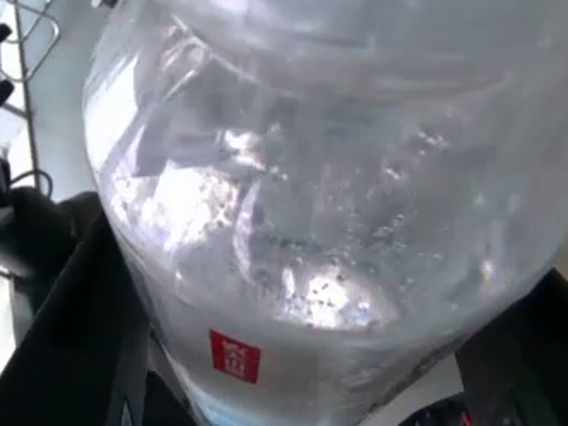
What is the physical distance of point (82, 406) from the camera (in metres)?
0.072

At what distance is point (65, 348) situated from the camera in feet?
0.260

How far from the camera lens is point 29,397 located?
0.072 metres

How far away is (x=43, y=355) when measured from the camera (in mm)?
77

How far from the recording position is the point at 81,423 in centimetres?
7.0
